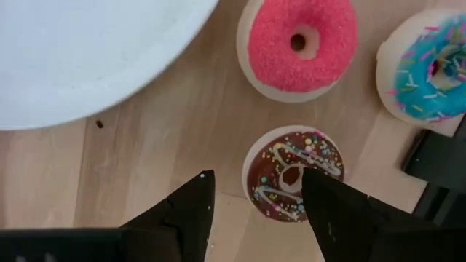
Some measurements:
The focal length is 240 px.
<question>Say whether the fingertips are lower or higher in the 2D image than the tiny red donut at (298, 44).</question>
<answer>Lower.</answer>
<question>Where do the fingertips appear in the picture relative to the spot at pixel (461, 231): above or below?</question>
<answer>Above.</answer>
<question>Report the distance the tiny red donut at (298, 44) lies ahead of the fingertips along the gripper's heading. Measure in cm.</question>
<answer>Approximately 1.0cm.</answer>
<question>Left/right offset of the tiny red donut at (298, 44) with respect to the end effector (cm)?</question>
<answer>1.7cm to the right.</answer>
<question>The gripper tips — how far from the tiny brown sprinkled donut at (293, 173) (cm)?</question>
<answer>Approximately 1.7cm.</answer>
